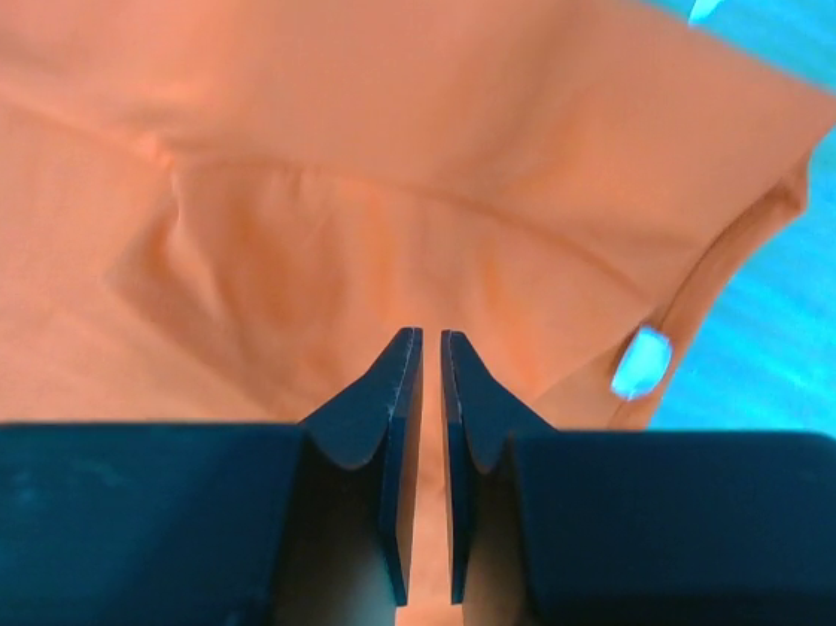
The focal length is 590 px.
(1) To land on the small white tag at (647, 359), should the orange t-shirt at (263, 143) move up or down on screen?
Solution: Down
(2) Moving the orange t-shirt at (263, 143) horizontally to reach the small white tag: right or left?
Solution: Right
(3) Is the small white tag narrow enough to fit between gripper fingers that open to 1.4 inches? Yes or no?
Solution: Yes
